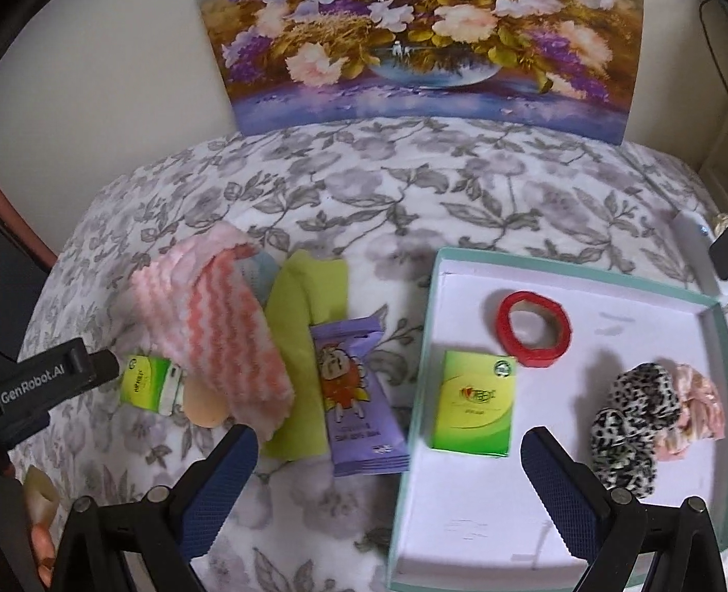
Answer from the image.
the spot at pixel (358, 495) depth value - 7.0 in
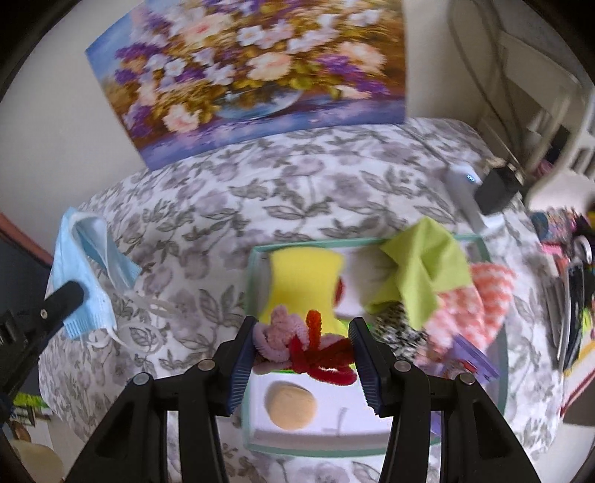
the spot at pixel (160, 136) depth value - 14.7 in
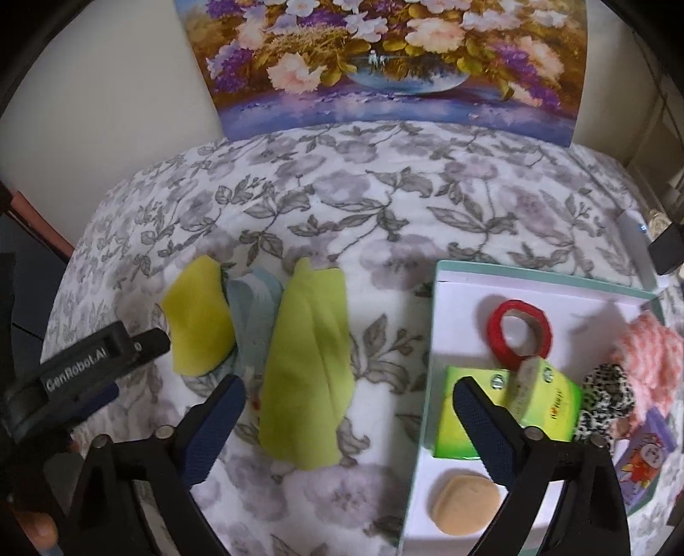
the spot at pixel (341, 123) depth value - 13.3 in
